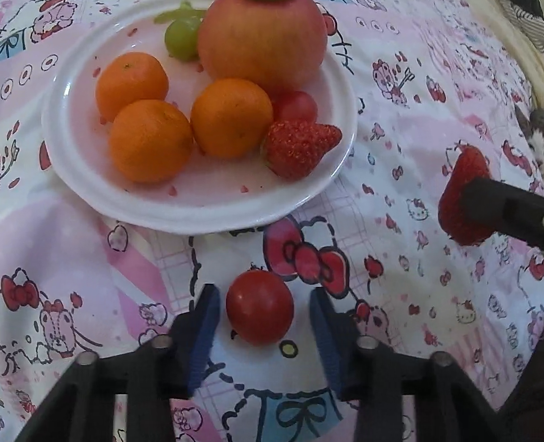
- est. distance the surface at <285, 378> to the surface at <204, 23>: 19 centimeters
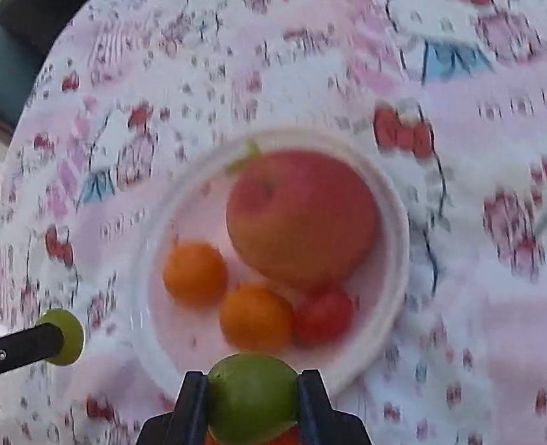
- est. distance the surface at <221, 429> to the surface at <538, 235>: 18 centimeters
